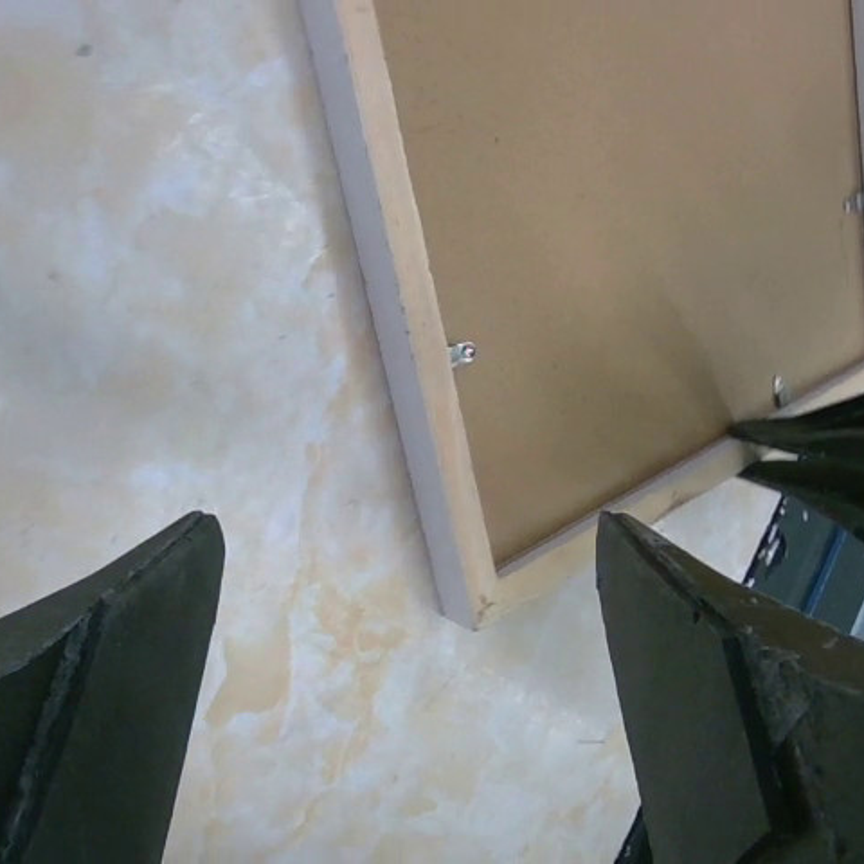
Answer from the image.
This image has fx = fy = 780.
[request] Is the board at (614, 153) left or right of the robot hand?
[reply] right
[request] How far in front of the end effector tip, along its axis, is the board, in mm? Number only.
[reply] 212
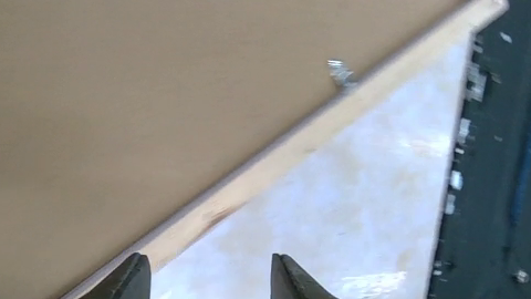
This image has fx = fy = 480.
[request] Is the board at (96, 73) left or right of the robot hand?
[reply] left
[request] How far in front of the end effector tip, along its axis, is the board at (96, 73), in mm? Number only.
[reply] 105
